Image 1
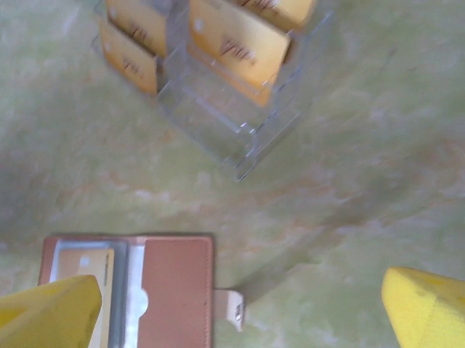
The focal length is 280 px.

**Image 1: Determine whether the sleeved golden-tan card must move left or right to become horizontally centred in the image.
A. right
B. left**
A.

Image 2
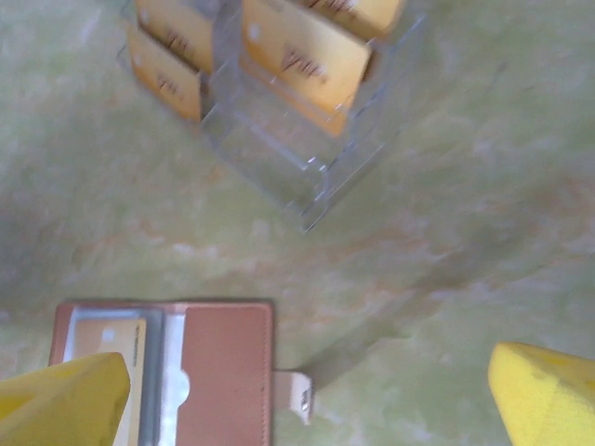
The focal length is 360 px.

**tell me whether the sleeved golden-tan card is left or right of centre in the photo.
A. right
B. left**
B.

